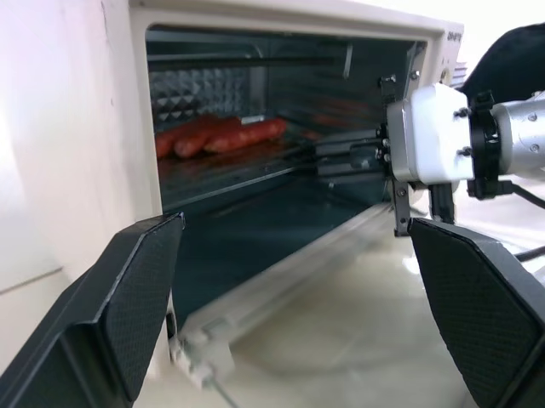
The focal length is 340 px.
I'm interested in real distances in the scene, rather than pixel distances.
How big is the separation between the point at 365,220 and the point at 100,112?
207 millimetres

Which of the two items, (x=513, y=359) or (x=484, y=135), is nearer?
(x=513, y=359)

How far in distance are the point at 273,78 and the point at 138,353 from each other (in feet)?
1.412

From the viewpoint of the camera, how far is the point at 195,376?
184 millimetres

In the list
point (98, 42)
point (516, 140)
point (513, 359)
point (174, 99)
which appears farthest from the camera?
point (174, 99)

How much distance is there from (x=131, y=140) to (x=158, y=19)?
0.150 ft

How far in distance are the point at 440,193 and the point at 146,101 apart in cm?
17.8

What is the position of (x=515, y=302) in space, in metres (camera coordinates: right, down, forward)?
(0.045, 0.018, 0.061)

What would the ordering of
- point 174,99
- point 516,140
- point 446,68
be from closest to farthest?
point 516,140 → point 446,68 → point 174,99

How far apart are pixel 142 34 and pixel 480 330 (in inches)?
5.33

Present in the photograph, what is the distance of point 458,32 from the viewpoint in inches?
10.45

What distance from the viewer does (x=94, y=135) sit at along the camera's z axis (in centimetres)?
13.7

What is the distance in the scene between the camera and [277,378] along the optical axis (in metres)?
0.197

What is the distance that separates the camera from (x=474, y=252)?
72 mm

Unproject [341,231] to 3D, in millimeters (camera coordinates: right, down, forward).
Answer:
(54, 21, 260)

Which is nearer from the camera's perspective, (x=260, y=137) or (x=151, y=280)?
(x=151, y=280)

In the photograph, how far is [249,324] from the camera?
0.654 ft

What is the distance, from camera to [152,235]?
77mm

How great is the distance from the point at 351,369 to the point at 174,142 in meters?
0.287

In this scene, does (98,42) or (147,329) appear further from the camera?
(98,42)

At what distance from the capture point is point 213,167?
37.7 cm

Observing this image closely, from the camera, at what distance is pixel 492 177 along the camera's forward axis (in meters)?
0.198

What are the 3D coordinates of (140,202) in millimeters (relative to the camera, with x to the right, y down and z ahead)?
(-54, -1, 139)
